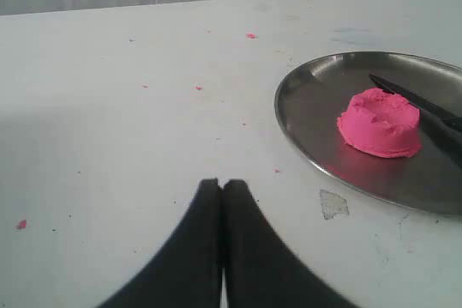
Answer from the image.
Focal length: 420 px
The span of the dough at (380, 122) from edge to edge is 0.067 m.
